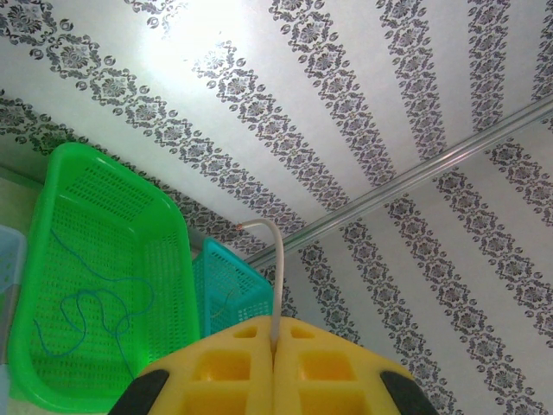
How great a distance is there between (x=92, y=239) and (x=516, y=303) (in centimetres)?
82.5

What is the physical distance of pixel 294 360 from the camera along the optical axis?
0.069 meters

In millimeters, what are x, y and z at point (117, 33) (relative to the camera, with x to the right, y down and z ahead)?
(-192, -221, 419)

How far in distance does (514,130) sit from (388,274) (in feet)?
1.491

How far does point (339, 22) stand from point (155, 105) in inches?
11.86

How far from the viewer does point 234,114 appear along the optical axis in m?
0.576

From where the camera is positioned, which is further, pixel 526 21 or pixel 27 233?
pixel 526 21

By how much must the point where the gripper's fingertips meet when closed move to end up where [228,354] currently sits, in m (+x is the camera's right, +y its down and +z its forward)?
(-0.010, -0.004, -0.021)

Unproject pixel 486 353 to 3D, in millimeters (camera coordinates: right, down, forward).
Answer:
(440, 292, 687)

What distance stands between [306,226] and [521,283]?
508 mm

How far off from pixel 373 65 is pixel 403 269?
0.484 meters

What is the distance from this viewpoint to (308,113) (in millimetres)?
625

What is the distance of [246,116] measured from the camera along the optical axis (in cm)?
58.8

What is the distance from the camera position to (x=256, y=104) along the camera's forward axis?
572 mm

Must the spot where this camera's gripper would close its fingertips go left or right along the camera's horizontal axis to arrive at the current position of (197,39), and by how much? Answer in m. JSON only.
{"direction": "left", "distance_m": 0.100}

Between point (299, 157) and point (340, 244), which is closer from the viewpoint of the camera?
point (299, 157)

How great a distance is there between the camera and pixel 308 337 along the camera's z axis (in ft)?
0.260

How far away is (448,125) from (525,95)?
0.183 meters

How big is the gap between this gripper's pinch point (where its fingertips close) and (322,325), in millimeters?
830

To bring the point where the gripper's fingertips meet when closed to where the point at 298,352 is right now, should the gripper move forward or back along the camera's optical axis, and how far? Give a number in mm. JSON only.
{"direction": "back", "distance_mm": 22}

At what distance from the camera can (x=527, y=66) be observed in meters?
0.686

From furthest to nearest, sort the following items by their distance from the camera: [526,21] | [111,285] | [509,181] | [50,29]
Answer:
1. [509,181]
2. [526,21]
3. [111,285]
4. [50,29]

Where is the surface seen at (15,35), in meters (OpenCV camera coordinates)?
(-0.295, -0.202, 0.390)

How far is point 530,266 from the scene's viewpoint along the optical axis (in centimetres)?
70.0

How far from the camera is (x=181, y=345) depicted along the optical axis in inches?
20.41

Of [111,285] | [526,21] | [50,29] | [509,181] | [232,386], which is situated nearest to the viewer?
[232,386]
